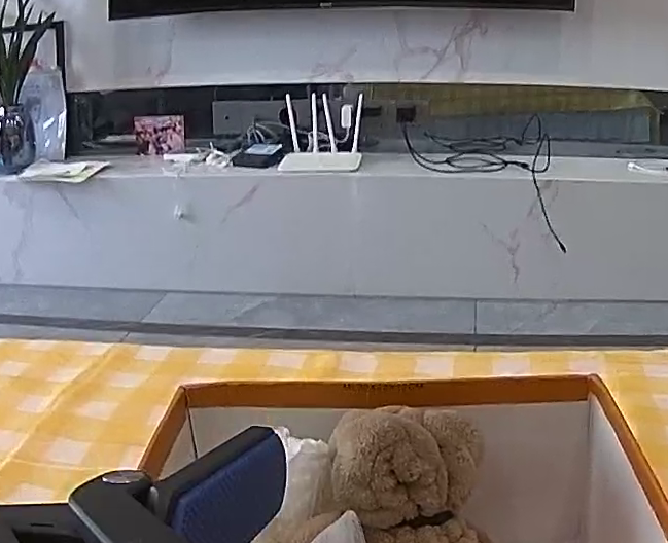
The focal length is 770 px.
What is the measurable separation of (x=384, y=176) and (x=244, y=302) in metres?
0.449

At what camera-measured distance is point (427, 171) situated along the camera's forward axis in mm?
1740

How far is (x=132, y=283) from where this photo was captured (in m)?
1.947

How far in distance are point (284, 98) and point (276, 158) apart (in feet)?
0.615

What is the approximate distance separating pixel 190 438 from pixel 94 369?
30.0cm

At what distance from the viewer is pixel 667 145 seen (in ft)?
6.019

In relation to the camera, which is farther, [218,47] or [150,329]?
[218,47]

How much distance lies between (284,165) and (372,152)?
22.2cm

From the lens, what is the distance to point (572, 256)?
171.3 cm

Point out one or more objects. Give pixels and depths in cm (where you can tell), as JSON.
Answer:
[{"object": "marble TV bench", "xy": [360, 222], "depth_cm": 178.1}, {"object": "brown teddy bear", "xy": [416, 520], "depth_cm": 30.8}, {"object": "open orange-rimmed cardboard box", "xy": [374, 395]}]

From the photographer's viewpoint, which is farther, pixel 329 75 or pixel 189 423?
pixel 329 75

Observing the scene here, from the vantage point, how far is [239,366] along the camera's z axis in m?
0.642

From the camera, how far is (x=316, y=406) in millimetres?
369

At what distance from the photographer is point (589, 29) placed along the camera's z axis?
5.825 feet

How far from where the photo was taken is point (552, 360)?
612 millimetres

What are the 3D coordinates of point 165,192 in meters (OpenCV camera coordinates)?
(-0.416, -0.186, 1.849)

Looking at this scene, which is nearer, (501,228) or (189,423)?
(189,423)

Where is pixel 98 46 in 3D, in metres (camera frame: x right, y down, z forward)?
(-0.680, -0.607, 2.027)
